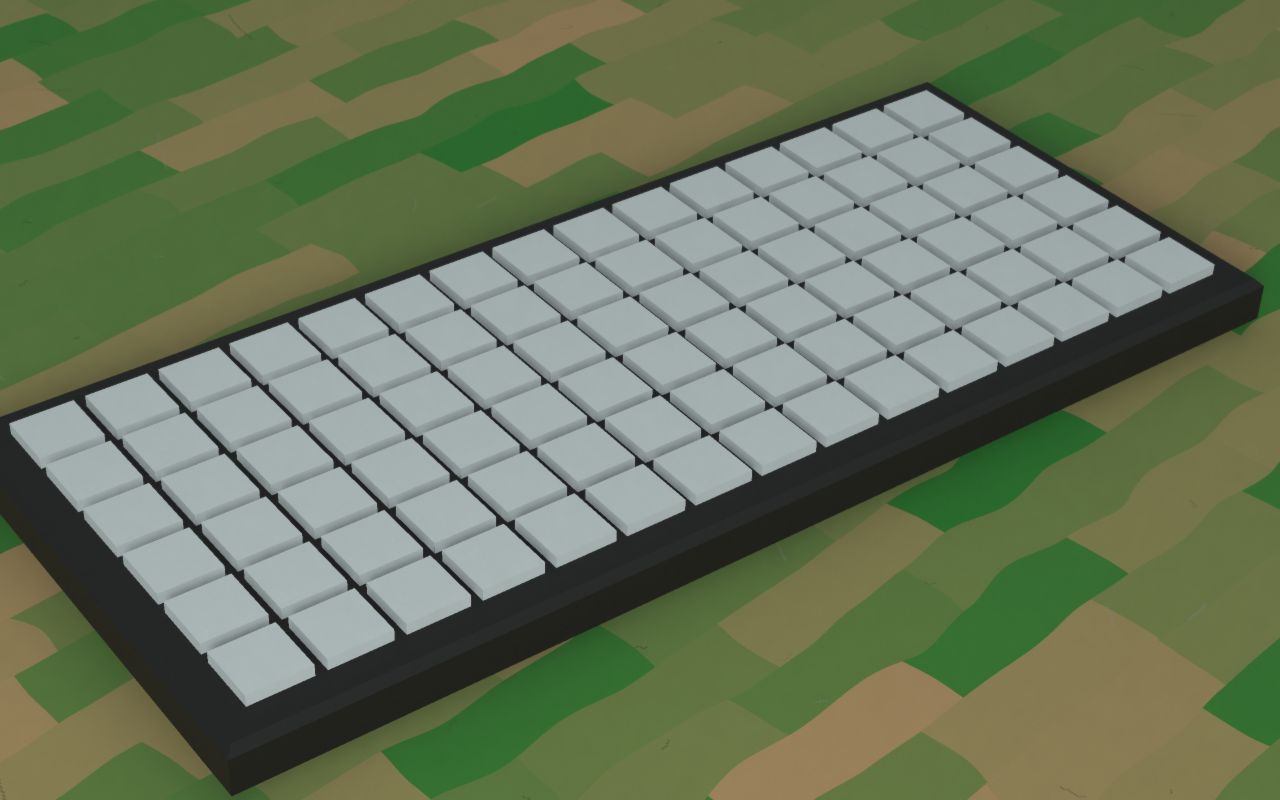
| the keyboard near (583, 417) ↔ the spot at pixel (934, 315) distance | 100 millimetres |
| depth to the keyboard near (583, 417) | 567 millimetres |
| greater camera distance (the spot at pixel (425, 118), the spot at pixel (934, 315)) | the spot at pixel (425, 118) |
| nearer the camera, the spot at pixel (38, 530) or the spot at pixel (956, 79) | the spot at pixel (38, 530) |
